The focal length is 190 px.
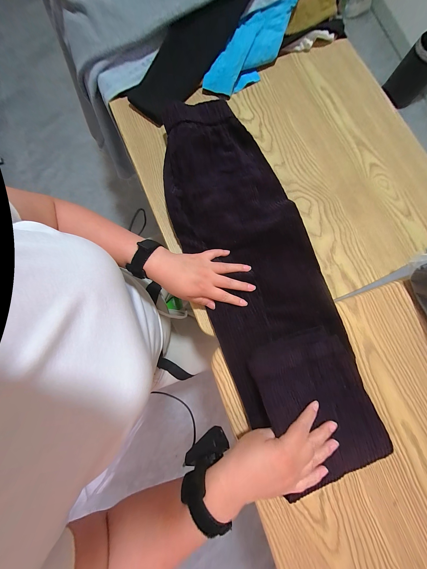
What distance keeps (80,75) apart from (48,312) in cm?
60.5

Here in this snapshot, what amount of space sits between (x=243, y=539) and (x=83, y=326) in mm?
1448

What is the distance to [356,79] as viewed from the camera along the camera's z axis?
1.495 ft

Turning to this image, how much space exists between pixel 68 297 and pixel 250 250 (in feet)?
0.92

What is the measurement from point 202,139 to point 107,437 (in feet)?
1.56

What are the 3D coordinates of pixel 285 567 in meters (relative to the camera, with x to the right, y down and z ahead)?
(0.106, 0.420, 0.290)

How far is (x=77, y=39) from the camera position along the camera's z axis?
0.41 metres

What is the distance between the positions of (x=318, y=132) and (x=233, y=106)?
0.20 m

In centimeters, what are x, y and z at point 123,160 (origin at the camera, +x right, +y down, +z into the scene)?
(-30.0, -41.2, 63.4)

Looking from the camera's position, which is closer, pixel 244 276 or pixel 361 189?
pixel 244 276

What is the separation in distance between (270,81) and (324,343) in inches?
22.39

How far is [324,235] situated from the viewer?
1.268 ft

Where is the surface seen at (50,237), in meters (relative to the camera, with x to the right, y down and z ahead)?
(-0.179, -0.051, 0.209)

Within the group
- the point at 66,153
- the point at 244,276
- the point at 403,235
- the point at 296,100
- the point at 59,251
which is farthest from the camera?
the point at 66,153

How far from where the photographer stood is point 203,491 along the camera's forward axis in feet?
0.77

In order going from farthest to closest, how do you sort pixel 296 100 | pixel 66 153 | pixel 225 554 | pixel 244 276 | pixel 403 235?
1. pixel 66 153
2. pixel 225 554
3. pixel 296 100
4. pixel 403 235
5. pixel 244 276

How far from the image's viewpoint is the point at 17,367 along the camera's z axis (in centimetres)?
14.8

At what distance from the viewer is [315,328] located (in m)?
0.33

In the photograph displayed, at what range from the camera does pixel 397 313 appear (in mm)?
356

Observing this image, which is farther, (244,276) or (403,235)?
(403,235)

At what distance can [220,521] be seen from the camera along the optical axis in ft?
0.74

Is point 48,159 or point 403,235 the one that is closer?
point 403,235

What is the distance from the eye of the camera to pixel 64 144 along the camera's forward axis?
1.19m
